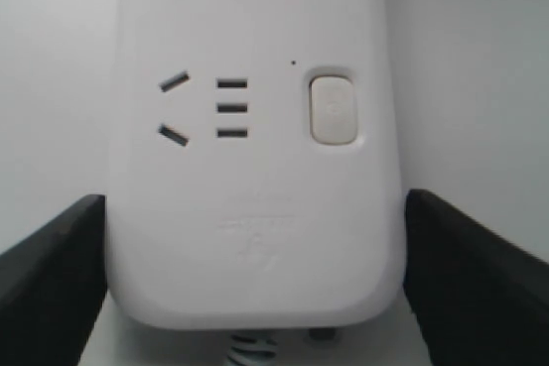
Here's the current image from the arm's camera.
What up/down adjustment of the end effector, in its own frame, centers it on the power strip @ [253, 200] in centimetres?
Answer:
up by 1.7 centimetres
How far should the hand move laterally to line up with the power strip @ [253, 200] in centimetres?
Answer:
left by 0.1 centimetres
